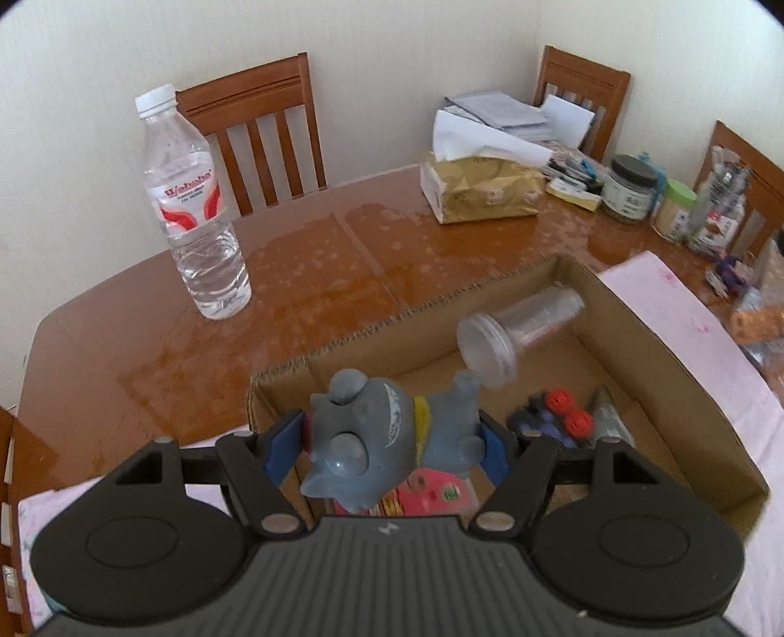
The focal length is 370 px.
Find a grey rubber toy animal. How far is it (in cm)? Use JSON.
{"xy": [371, 434], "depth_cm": 11.7}
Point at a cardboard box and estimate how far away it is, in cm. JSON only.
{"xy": [681, 429], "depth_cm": 18.7}
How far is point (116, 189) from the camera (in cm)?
78.3
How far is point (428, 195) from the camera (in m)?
0.429
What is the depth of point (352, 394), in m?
0.129
